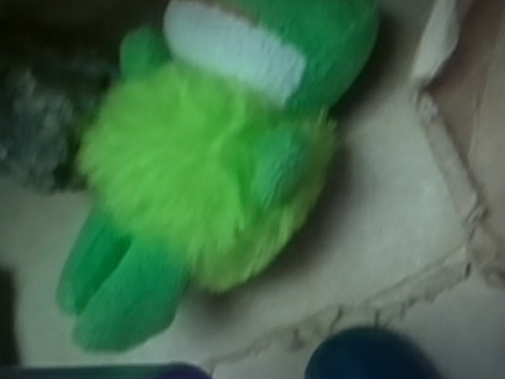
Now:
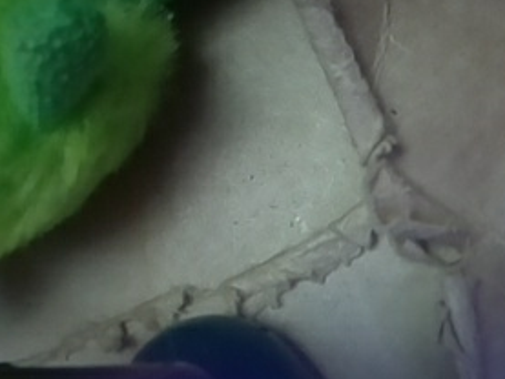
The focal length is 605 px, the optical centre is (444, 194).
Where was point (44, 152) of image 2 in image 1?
[269, 221]
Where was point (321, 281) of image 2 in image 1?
[431, 301]
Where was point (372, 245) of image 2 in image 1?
[467, 275]
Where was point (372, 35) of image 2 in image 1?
[467, 134]
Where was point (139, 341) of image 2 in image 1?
[308, 344]
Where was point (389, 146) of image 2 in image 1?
[481, 211]
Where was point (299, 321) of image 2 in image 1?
[416, 328]
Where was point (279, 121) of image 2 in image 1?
[400, 189]
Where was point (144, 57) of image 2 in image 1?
[324, 157]
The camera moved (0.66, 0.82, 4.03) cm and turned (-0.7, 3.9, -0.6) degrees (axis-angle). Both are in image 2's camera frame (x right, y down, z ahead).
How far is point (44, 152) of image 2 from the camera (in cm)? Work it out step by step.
Same point in image 1: (269, 221)
Lens distortion: too large to triangulate
Estimated depth ≈ 6.5 cm
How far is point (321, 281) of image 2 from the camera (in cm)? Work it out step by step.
Same point in image 1: (431, 301)
Lens distortion: small
Without the rotation = (431, 301) rotated by (0.7, -3.9, 0.6) degrees = (389, 293)
Disparity in x = 389 − 321 = 68 px
Pixels from centre = 389 − 444 = -55 px
Depth = (focal length × move right − pixels from centre × move ahead) ÷ disparity = (605 × 0.66 − (-55) × 4.03) ÷ 68 = (399.3 − (-221.65)) ÷ 68 = 620.95 ÷ 68 = 9.1 cm
